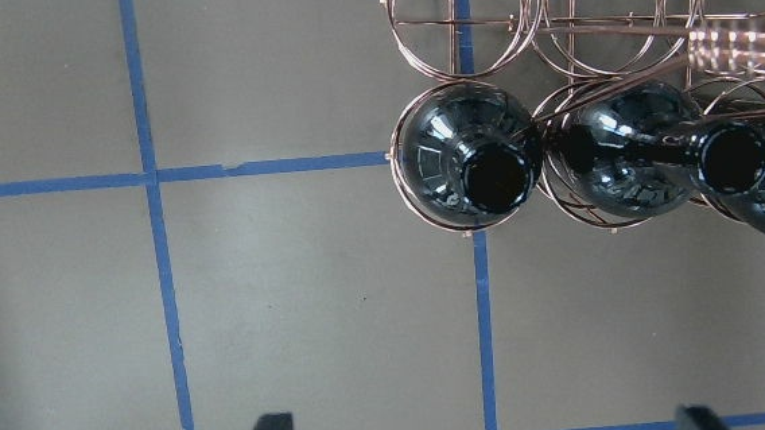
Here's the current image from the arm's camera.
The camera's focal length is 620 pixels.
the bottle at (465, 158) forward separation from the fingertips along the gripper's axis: 7 centimeters
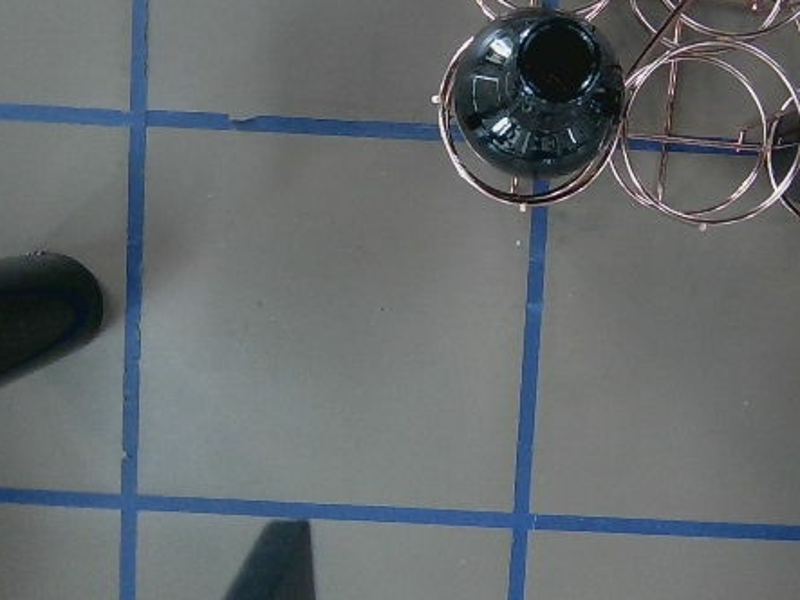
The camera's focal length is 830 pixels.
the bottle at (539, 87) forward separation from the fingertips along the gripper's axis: 10 centimeters
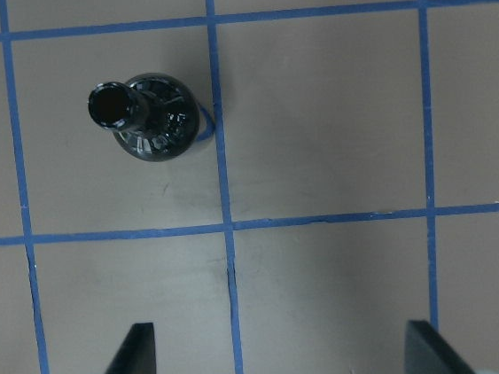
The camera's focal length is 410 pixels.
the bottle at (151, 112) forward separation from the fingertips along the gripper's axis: 12 centimeters
